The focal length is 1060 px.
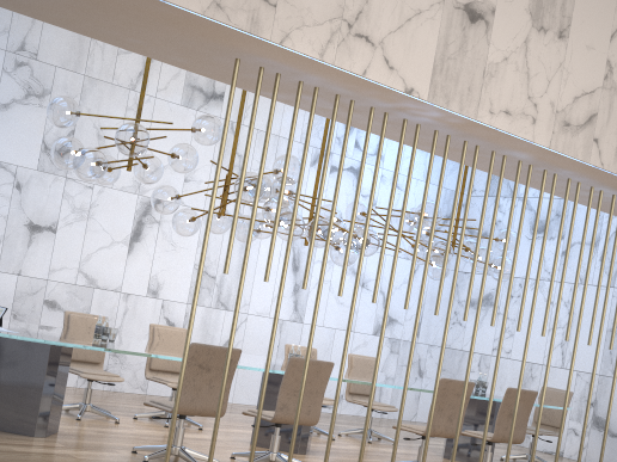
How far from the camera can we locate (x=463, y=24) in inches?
215

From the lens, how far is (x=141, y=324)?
533 inches

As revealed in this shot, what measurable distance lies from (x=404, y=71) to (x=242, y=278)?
1296mm

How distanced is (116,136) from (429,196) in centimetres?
871

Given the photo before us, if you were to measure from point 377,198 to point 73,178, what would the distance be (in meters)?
4.97

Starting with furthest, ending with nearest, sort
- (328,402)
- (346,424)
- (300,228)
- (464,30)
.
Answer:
(346,424) → (328,402) → (300,228) → (464,30)

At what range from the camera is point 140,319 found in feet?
44.4

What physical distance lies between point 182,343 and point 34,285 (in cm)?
234

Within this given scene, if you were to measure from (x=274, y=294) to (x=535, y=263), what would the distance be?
409cm

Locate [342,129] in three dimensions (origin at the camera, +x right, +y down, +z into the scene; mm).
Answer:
(496, -1466, 15493)

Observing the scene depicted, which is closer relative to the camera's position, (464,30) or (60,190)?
(464,30)

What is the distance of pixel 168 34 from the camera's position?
16.1ft

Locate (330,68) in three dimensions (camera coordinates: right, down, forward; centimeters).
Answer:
(10, -76, 502)

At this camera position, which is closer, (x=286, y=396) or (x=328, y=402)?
(x=286, y=396)

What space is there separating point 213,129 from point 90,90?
396 cm

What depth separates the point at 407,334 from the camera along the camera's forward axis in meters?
16.5

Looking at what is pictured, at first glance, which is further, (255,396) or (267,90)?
(255,396)

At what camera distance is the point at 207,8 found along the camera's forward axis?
450 centimetres

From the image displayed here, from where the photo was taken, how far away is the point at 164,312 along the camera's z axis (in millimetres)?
13739

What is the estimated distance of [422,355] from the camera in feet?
55.0

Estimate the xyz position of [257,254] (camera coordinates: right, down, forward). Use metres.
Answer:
(-0.70, 0.33, 14.64)

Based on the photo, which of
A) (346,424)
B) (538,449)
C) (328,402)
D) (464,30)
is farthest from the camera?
(538,449)

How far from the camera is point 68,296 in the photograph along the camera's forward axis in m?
12.9
